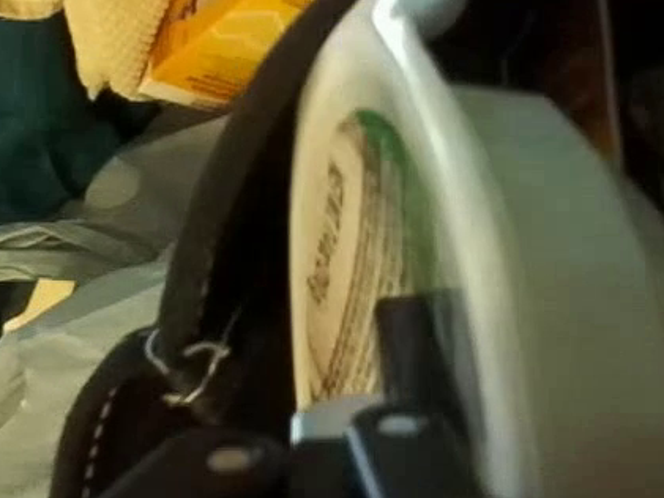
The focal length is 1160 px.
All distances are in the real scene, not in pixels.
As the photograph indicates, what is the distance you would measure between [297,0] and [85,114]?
18.8 centimetres

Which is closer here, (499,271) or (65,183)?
(499,271)

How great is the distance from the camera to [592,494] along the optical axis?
118mm

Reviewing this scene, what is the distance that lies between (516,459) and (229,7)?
416mm

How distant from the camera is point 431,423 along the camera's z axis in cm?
12.9

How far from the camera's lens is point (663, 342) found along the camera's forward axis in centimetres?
12.7

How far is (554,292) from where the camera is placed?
0.13m

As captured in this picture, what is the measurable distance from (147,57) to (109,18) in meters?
0.03

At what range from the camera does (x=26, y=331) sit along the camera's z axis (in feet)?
1.53

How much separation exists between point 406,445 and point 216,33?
0.42 metres

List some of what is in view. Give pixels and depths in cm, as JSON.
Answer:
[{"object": "bowl", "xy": [601, 336], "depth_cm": 12.6}]

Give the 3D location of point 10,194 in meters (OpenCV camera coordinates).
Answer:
(-0.178, -0.030, 0.639)

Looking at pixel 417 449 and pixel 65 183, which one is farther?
pixel 65 183

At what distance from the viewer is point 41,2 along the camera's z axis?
500 mm

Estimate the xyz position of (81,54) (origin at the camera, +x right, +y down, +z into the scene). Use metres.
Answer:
(-0.123, -0.095, 0.564)

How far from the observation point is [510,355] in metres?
0.12

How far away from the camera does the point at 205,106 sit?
0.59 metres
